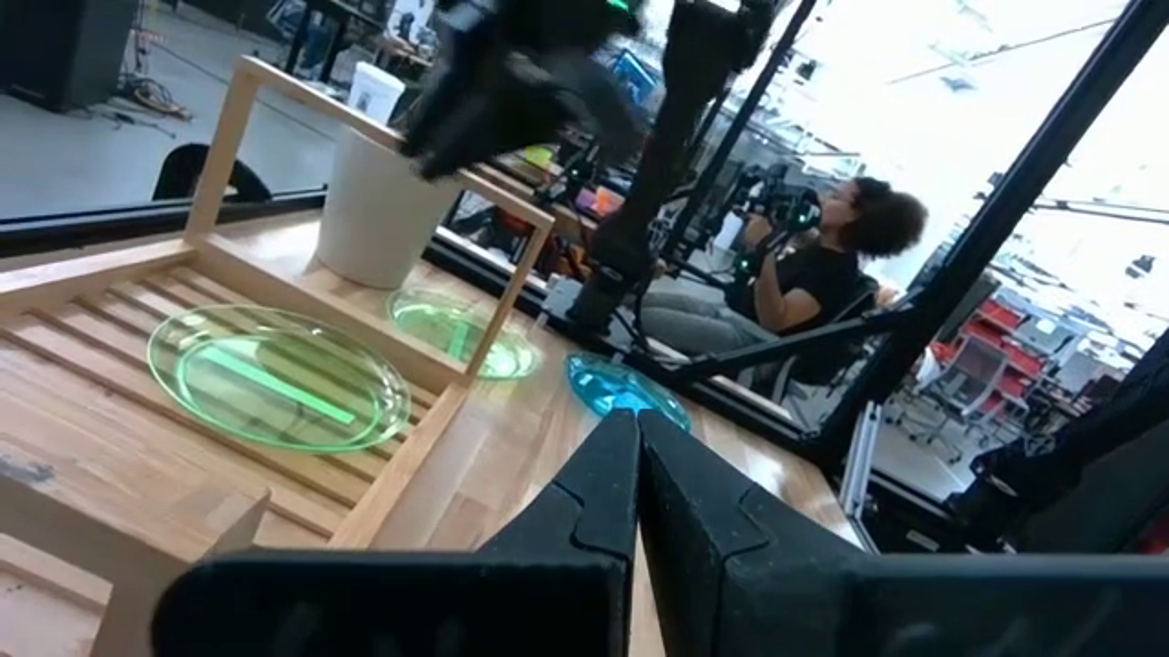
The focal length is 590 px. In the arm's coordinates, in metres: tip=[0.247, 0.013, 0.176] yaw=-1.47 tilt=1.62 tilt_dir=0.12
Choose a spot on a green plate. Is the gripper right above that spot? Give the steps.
Green plate: at (276, 373)
Going straight down, the gripper lands: below the picture
Offset right in the picture: about -0.156 m
Offset up in the picture: about 0.273 m
Picture right, in the arm's axes = (cos(yaw), sin(yaw)) = (cos(-1.47), sin(-1.47)) = (0.101, -0.995)
Picture up, in the arm's axes = (-sin(yaw), cos(yaw)) = (0.995, 0.101)
Move = offset right * picture right + offset up * picture up = -0.156 * (0.101, -0.995) + 0.273 * (0.995, 0.101) = (0.256, 0.183) m
Goal = tip + move = (0.247, 0.013) + (0.256, 0.183) = (0.503, 0.196) m
Distance to move = sqrt(0.256^2 + 0.183^2) = 0.315 m
Lined up (within 0.02 m)? 0.315 >= 0.02, so no
